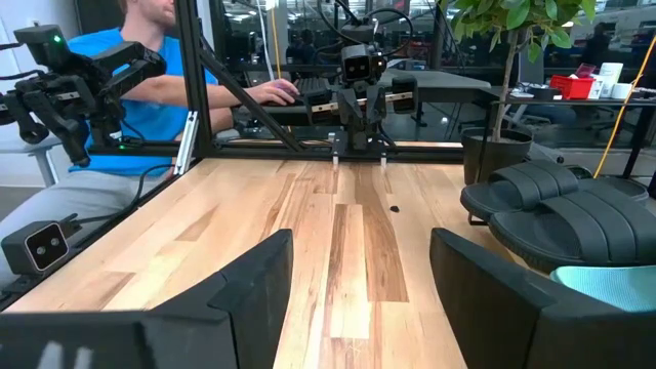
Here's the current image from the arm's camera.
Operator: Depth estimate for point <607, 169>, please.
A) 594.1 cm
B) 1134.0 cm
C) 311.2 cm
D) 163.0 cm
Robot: C) 311.2 cm
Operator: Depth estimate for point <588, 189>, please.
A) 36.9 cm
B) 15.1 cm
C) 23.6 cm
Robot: A) 36.9 cm
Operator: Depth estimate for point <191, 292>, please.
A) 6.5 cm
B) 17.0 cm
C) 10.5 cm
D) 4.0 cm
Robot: A) 6.5 cm
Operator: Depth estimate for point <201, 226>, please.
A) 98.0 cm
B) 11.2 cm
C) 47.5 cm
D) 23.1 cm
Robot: C) 47.5 cm
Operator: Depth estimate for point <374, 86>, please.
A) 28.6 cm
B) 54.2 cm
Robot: B) 54.2 cm
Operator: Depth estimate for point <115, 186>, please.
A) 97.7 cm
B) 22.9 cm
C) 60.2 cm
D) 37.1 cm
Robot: C) 60.2 cm
